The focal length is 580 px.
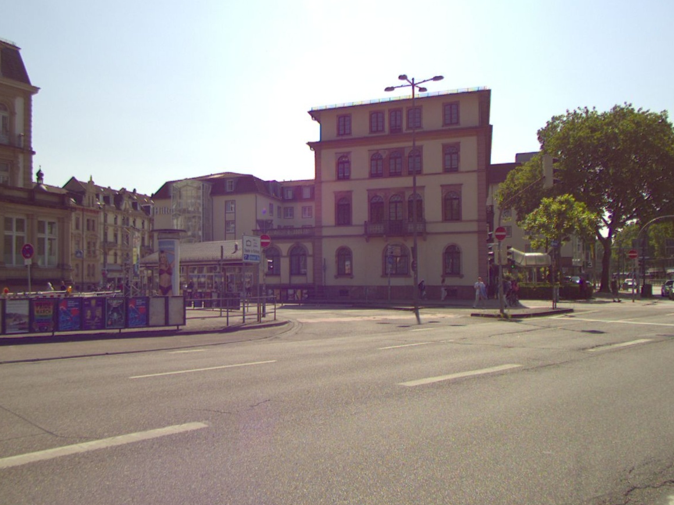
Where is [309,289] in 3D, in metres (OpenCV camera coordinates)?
(-2.51, 3.10, 50.62)

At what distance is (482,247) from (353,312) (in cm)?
2008

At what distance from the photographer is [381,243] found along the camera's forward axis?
48553mm

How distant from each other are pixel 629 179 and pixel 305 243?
3274 cm

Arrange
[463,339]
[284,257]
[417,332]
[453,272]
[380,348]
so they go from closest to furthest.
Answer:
[380,348] → [463,339] → [417,332] → [453,272] → [284,257]

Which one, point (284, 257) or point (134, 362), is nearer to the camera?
point (134, 362)

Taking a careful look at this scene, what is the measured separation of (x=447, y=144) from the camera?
47825mm

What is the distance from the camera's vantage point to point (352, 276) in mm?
49106

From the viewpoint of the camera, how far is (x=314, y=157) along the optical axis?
1975 inches

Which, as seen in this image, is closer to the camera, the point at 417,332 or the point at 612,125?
the point at 417,332

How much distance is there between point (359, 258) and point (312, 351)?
122ft

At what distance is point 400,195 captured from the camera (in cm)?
4915

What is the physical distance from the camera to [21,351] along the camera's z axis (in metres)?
11.8

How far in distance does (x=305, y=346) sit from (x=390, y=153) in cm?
3717

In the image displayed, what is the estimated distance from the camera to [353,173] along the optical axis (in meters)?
49.5

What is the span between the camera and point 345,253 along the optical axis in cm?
4955

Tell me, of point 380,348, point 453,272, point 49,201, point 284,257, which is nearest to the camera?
point 380,348

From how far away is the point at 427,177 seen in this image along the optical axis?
48048mm

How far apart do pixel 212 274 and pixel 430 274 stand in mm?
23286

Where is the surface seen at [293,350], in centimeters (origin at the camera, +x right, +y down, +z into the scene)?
(-94, 203, 1243)

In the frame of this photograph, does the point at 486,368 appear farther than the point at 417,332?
No

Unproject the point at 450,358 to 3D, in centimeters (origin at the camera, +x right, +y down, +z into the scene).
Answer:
(200, 184, 1077)

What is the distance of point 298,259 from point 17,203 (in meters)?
25.0
